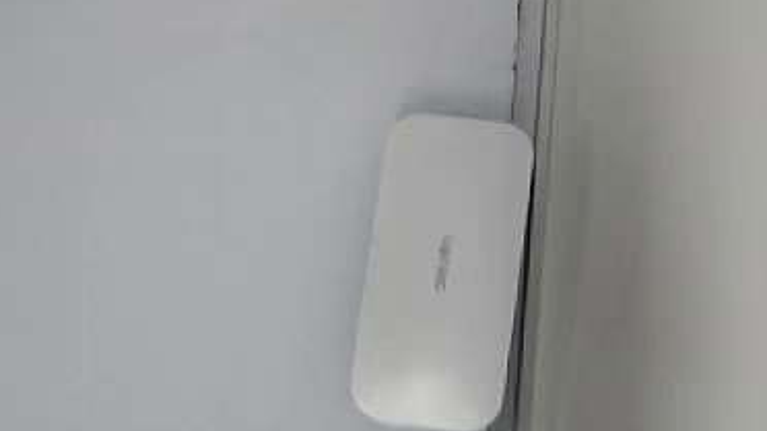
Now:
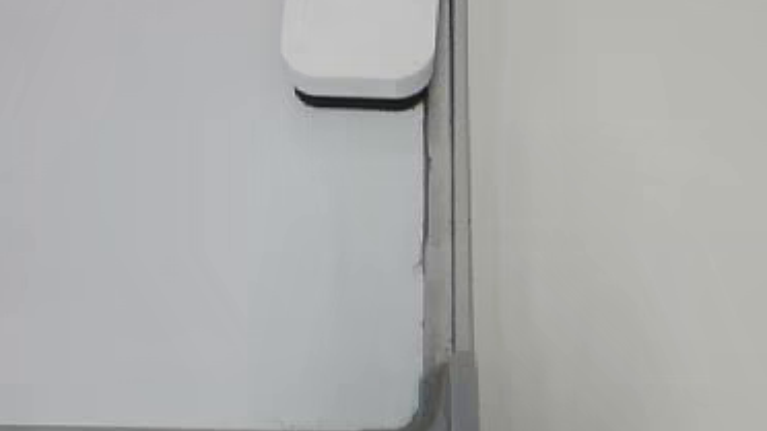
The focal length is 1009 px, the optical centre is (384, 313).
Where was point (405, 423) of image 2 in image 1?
out of view
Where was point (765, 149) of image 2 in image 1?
out of view
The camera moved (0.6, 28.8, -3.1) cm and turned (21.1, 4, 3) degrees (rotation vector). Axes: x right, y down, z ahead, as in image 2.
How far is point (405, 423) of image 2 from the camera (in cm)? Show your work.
Same point in image 1: out of view, so can't triangulate
Depth by eye ≈ 35.6 cm
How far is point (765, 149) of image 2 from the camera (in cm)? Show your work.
Same point in image 1: out of view, so can't triangulate
Depth by eye ≈ 42.0 cm
